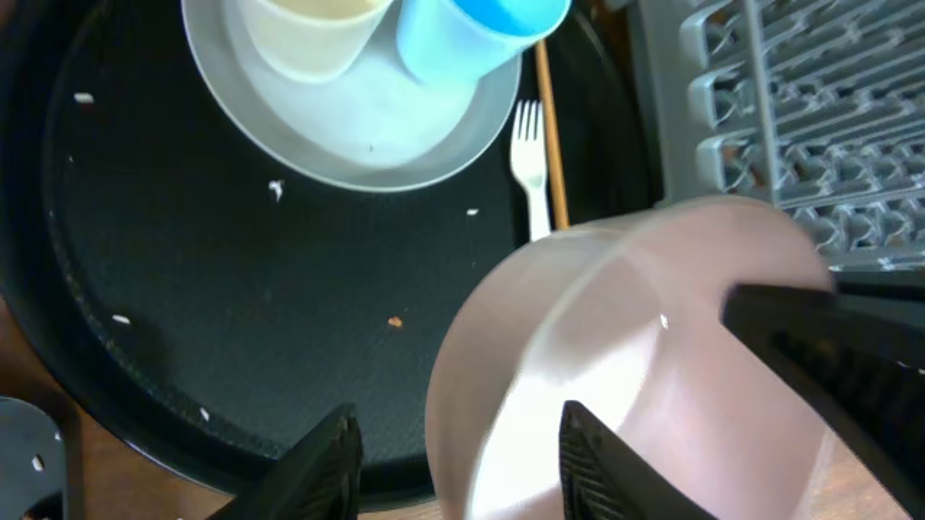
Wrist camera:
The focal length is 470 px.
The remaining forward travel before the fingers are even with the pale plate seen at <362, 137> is 8.0 inches.
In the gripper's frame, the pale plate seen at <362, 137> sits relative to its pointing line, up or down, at 0.7 inches up.
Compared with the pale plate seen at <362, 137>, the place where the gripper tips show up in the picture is lower.
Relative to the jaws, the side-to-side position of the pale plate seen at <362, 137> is 2.3 inches left.
